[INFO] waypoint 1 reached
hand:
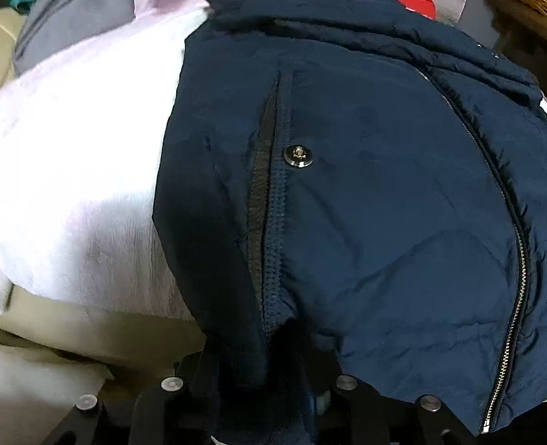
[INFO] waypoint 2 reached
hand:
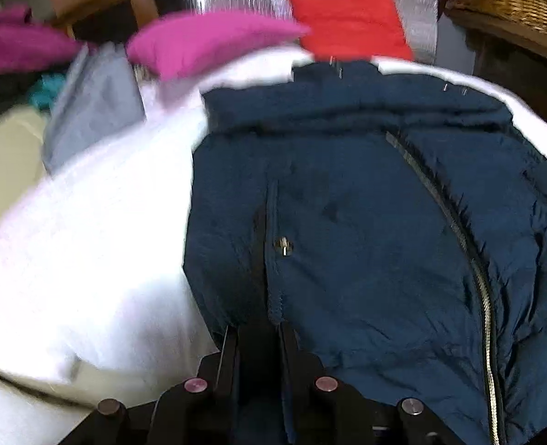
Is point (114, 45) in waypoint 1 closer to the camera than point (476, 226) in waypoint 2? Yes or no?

No

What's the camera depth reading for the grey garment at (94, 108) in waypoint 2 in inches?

Around 20.3 inches

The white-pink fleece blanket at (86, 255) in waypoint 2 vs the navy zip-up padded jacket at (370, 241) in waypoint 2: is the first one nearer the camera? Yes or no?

No

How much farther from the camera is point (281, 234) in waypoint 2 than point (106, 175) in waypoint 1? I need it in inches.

2.4 inches

